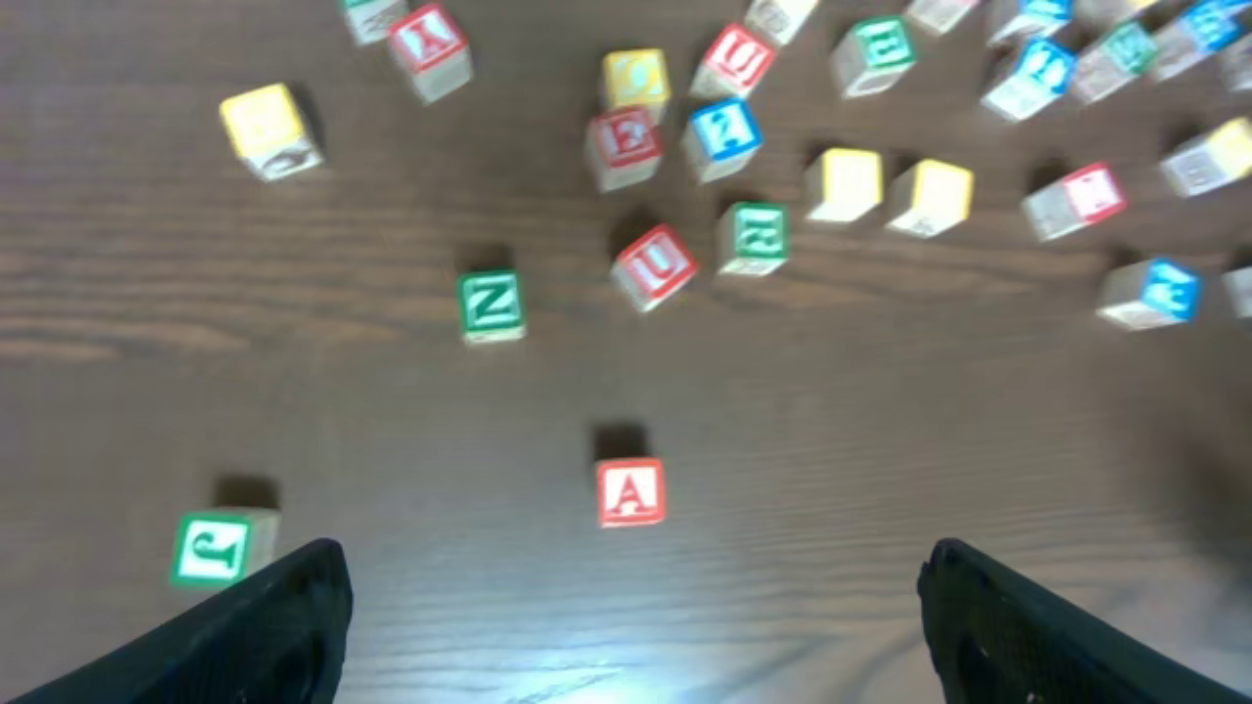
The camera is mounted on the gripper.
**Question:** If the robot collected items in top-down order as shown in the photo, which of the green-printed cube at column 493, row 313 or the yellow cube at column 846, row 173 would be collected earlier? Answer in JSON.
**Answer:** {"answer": "the yellow cube"}

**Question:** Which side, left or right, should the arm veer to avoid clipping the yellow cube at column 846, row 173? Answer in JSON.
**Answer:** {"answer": "left"}

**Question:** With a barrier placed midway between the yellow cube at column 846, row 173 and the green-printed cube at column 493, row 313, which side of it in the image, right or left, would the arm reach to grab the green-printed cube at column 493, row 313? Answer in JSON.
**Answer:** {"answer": "left"}

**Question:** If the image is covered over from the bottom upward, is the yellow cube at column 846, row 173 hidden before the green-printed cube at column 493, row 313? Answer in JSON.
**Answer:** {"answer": "no"}

